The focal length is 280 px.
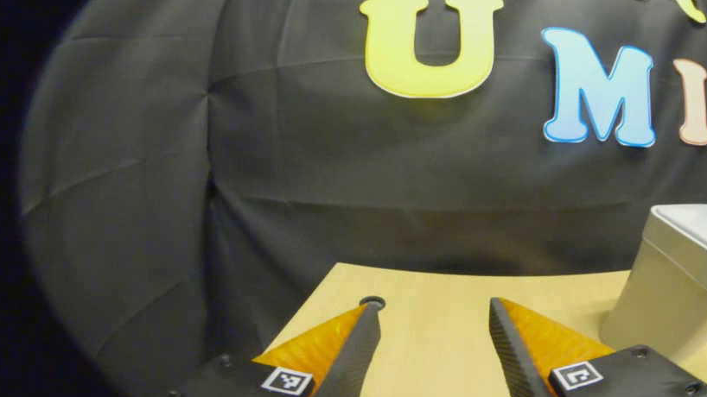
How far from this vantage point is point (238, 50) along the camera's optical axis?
2.276ft

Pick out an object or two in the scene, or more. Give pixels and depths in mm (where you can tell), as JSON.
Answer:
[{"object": "bin", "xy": [682, 291]}, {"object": "table", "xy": [431, 386], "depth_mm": 336}]

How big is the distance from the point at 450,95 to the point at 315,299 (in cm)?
61.5

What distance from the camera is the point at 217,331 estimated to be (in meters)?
0.848

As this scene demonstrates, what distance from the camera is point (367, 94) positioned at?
2.024 ft

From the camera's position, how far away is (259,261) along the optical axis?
87.1cm

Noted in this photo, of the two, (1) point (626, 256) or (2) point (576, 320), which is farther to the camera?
(1) point (626, 256)

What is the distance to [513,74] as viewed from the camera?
1.613ft

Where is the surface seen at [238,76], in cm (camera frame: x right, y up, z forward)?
(-37.2, 40.0, 71.3)

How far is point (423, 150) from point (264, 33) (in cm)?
61.8

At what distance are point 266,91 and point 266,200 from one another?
13.79 inches

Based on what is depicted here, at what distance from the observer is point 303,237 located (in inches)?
30.90

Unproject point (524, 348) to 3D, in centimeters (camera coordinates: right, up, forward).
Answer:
(6.2, -7.0, 7.9)

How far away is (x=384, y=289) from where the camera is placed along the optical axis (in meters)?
0.620

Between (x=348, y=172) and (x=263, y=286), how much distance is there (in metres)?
0.576

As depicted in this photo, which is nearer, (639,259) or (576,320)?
(639,259)

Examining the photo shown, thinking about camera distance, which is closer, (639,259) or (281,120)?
(639,259)

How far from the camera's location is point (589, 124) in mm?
455
